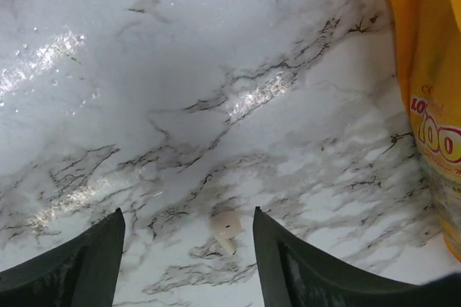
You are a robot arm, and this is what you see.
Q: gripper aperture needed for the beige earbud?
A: 1.6 centimeters
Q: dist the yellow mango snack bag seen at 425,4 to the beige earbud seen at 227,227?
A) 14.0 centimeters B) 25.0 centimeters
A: A
